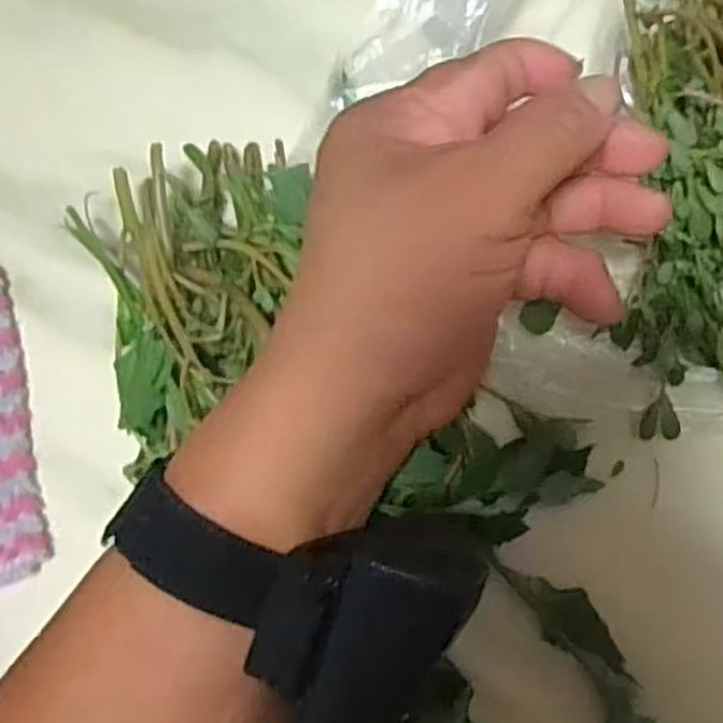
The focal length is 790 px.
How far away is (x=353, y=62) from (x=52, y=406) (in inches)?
7.49

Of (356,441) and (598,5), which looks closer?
(356,441)

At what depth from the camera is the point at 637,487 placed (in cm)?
28.8

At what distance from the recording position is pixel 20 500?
318mm

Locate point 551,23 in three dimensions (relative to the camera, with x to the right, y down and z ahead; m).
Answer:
(0.087, -0.153, 0.345)

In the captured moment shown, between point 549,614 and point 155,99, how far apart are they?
0.918 ft

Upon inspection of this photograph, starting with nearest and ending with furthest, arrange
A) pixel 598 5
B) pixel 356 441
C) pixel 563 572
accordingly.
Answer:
pixel 356 441 < pixel 563 572 < pixel 598 5

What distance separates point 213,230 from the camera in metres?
0.318

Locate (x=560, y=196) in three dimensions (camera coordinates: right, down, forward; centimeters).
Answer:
(6.9, -5.7, 26.3)

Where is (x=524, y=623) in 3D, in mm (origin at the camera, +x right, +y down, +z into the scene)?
(59, 92, 277)

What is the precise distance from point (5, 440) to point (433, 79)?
21.3 centimetres

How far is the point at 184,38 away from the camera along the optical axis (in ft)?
1.253

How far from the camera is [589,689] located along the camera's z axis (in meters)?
0.267

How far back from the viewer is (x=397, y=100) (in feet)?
0.748

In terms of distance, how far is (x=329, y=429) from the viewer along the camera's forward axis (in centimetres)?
21.4

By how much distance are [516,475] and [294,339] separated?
4.45 inches

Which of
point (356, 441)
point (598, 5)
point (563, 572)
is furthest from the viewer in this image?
point (598, 5)

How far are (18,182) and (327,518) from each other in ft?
0.780

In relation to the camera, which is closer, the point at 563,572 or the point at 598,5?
the point at 563,572

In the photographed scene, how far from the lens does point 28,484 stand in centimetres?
32.2

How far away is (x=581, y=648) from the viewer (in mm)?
270

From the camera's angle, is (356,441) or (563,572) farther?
(563,572)

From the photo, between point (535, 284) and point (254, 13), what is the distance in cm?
20.8
